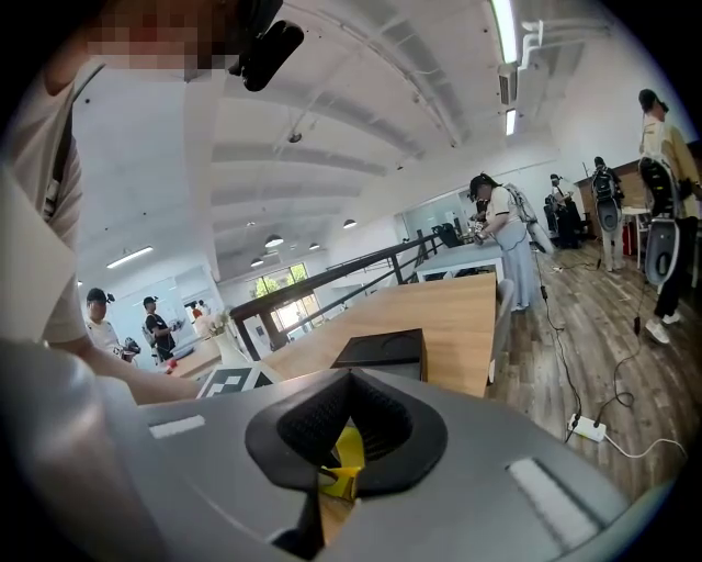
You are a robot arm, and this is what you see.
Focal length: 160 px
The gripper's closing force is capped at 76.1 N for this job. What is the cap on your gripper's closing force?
My gripper's closing force is capped at 76.1 N.
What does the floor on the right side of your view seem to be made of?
It seems to be made of wood or wood-look planks.
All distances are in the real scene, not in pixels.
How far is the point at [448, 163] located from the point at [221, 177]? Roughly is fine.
About 6.3 metres.
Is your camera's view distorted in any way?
Yes, it has a strong fisheye distortion with dark, rounded corners.
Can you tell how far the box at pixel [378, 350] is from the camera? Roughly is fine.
About 0.4 metres.
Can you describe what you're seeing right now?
I see a wide fisheye view of a bright, white-walled room with a wooden table and a black box in front of my gripper, a dark railing, and several people in caps standing at work areas around the room.
